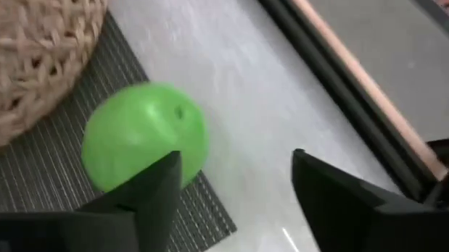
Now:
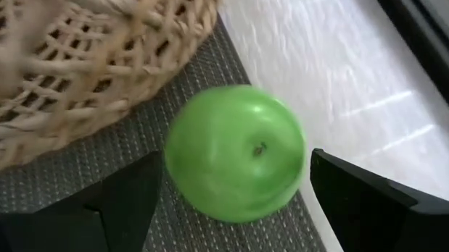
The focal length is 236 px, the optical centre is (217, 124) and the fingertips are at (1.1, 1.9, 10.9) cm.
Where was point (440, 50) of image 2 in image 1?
[305, 41]
